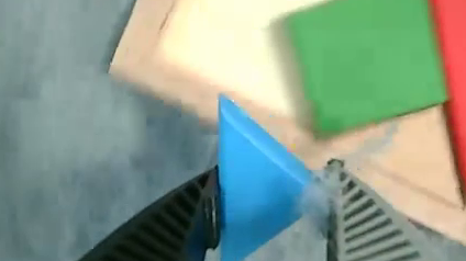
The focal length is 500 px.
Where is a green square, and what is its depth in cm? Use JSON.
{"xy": [365, 45], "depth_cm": 13.0}
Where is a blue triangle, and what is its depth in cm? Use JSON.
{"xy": [265, 179], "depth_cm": 11.9}
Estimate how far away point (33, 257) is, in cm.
18.2
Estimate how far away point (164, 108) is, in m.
0.15
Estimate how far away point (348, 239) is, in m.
0.10
